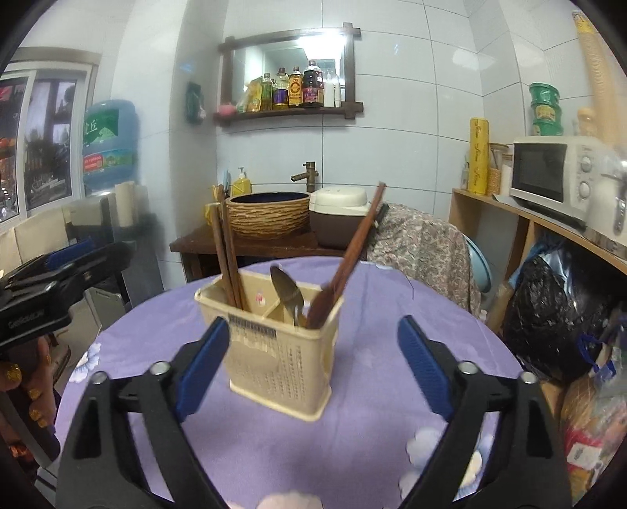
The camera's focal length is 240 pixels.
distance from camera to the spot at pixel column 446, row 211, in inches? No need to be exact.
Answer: around 45 inches
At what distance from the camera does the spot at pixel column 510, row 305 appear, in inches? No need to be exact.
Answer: around 21 inches
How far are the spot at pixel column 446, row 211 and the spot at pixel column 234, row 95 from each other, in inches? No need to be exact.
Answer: around 52 inches
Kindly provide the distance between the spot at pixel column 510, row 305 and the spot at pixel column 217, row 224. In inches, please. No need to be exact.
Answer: around 31 inches
